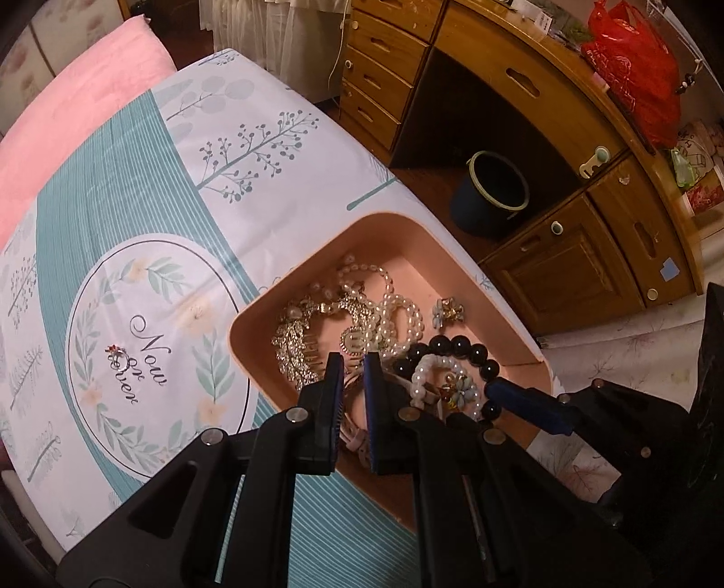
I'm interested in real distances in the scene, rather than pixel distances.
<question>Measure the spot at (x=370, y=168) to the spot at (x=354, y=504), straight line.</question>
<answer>265 millimeters.</answer>
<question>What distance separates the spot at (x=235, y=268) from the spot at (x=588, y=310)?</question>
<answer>849 millimeters.</answer>
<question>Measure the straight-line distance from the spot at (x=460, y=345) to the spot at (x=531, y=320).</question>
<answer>841 millimeters.</answer>
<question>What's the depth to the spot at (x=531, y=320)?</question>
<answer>820 millimeters.</answer>
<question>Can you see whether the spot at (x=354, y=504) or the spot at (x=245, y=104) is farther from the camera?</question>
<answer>The spot at (x=245, y=104).</answer>
